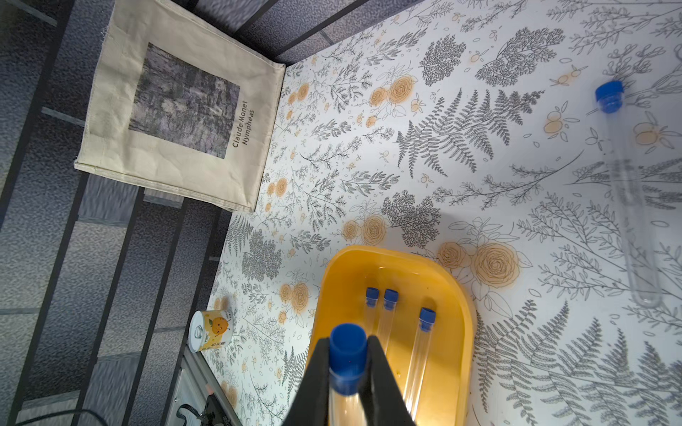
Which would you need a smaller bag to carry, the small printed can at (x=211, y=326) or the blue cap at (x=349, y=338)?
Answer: the blue cap
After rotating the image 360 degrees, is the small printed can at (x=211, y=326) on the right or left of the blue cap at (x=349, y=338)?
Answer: left
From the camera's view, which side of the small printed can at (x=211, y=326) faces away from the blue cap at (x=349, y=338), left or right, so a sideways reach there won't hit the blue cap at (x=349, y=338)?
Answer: left
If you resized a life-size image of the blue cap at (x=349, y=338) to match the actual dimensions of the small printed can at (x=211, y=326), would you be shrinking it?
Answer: no
